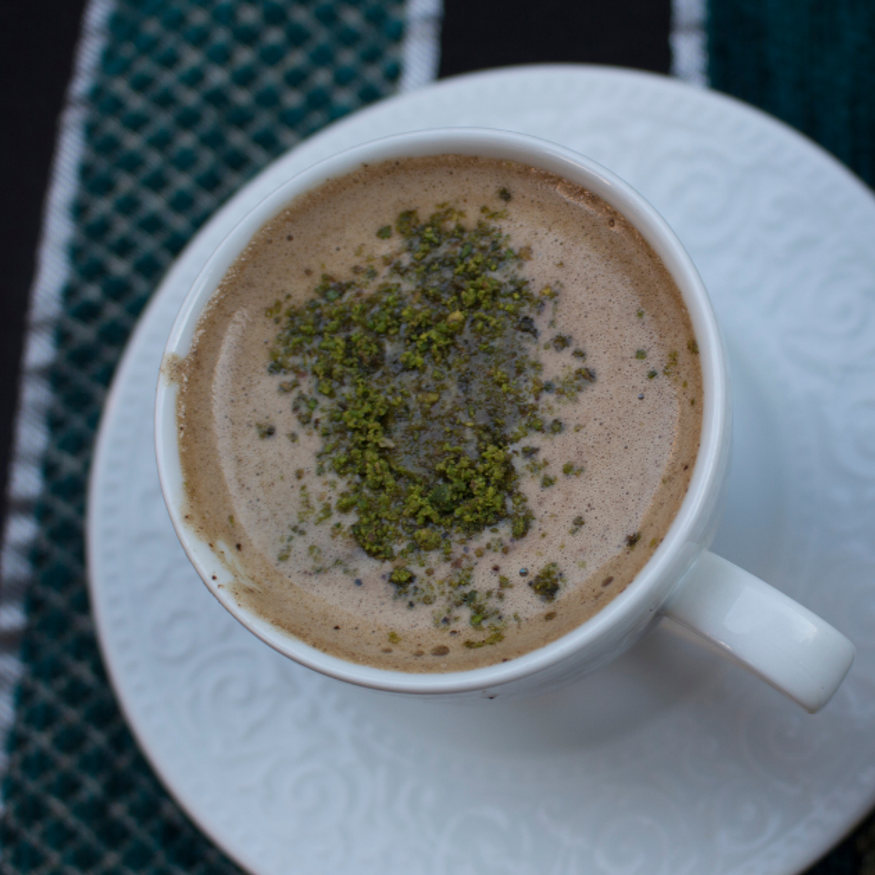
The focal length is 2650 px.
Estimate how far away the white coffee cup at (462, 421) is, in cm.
35.1
